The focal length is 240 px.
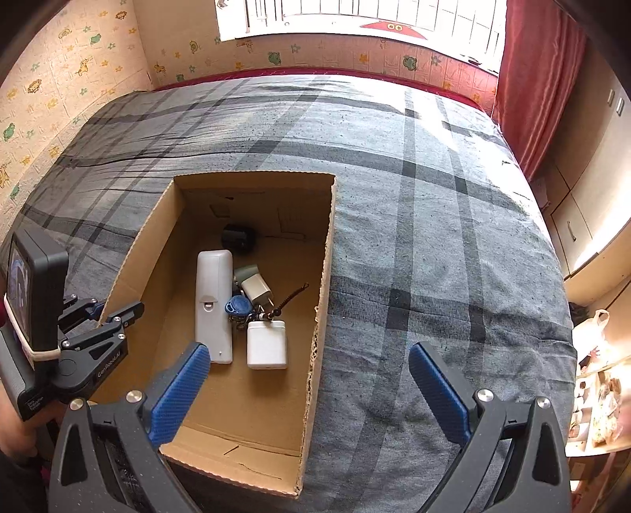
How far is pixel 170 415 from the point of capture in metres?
0.069

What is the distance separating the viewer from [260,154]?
1.489ft

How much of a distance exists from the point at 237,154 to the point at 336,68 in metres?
0.936

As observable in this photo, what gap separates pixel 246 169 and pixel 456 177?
17.02 inches

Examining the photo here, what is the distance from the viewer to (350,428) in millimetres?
219

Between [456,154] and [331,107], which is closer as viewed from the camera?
[456,154]

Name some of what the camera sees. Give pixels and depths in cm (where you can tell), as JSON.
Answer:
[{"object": "white bottle", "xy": [266, 343], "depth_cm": 24.3}, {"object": "white remote", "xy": [213, 304], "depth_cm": 25.8}, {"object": "red curtain", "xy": [532, 79]}, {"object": "white charger plug", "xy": [254, 288], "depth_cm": 27.8}, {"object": "open cardboard box", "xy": [323, 276]}]

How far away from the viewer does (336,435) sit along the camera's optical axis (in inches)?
8.50

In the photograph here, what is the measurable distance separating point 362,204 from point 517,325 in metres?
0.311

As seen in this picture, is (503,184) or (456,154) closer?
(503,184)

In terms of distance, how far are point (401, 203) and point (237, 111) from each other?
22.21 inches

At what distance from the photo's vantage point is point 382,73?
862 mm

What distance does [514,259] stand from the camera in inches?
12.15

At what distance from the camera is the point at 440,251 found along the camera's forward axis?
32.3 centimetres

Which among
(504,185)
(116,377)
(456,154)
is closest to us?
(116,377)

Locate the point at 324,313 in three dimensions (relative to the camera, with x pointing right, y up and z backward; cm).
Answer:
(1.0, -3.1, -18.8)

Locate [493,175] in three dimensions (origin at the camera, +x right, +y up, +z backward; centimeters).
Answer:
(42.9, 23.1, -41.9)

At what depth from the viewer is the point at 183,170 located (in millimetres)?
457
